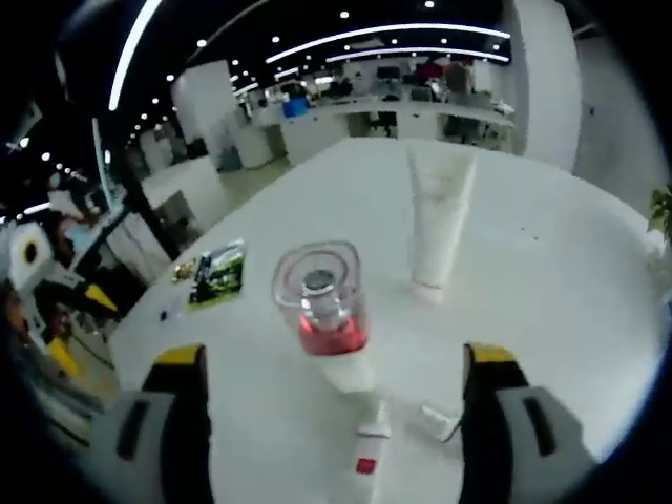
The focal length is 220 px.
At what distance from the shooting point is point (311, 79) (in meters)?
4.53

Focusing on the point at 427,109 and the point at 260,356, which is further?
the point at 427,109

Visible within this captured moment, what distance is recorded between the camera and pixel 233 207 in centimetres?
238.4

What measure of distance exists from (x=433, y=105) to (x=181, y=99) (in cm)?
464.2

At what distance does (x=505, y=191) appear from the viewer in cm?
40.4

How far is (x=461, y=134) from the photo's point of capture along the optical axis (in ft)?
7.65

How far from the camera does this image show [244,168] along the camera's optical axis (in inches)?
144.37

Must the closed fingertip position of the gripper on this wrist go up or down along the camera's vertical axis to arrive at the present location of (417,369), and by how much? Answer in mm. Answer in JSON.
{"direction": "down", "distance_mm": 65}

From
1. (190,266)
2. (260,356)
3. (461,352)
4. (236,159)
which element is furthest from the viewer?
(236,159)

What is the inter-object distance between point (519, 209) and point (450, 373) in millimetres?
390

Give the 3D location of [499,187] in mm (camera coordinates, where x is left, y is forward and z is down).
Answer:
(-406, 420, -157)

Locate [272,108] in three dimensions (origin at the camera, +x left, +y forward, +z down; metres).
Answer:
(0.958, 2.720, -2.141)

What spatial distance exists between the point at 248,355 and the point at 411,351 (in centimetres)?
19.0

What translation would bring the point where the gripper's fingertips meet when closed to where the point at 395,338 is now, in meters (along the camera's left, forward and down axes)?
(-0.054, 0.094, 0.041)

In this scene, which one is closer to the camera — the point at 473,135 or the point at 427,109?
the point at 427,109

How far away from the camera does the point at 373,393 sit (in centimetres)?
18.0

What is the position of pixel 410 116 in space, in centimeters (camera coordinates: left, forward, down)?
(-71.7, 175.7, -130.4)

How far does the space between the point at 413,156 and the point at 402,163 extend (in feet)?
1.62

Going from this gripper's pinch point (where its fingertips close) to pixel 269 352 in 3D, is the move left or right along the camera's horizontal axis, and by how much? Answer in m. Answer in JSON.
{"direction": "left", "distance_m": 0.091}

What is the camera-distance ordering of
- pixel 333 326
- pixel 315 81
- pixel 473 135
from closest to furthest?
1. pixel 333 326
2. pixel 473 135
3. pixel 315 81

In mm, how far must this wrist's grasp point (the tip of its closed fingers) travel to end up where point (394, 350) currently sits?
111

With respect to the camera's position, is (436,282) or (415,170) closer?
(415,170)

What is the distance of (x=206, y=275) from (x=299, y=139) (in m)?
2.69

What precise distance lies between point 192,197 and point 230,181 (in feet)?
6.16

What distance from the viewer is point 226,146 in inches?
142.41

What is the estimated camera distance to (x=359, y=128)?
2.74 meters

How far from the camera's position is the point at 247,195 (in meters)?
2.56
